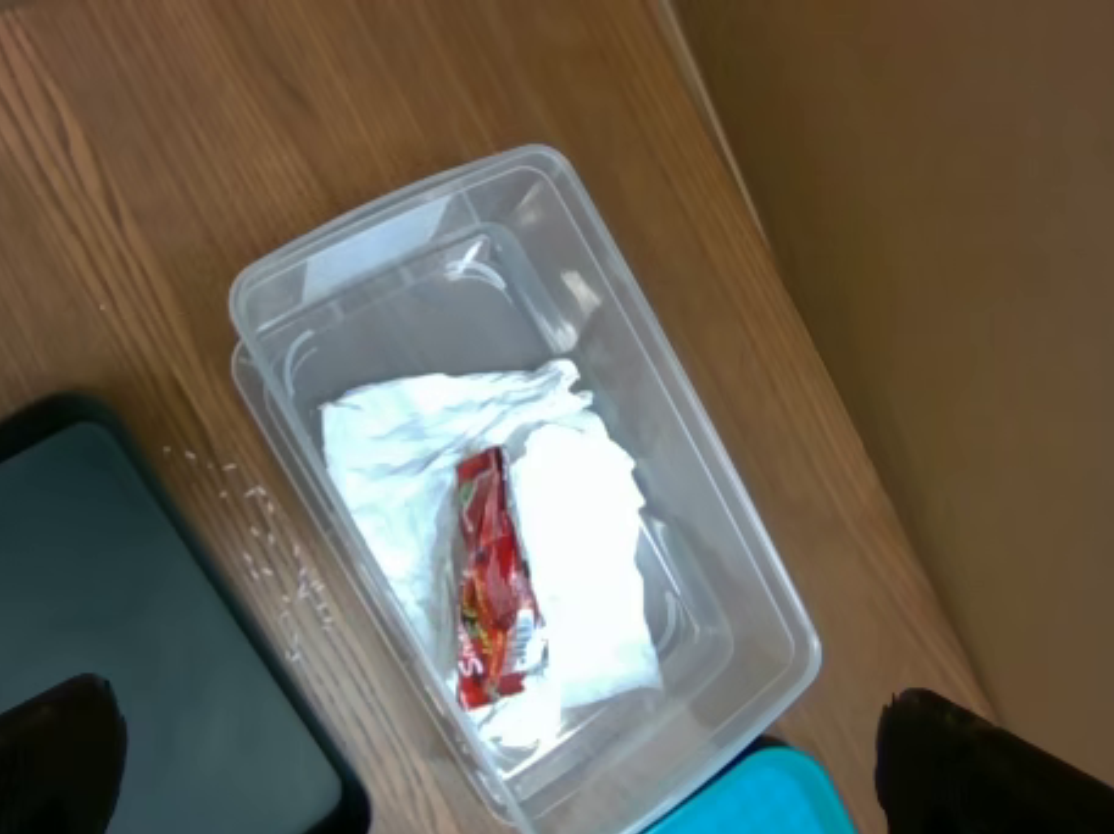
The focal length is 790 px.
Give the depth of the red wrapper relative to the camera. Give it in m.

around 0.414 meters

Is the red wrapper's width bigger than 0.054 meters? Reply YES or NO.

NO

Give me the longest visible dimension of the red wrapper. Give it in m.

around 0.129 meters

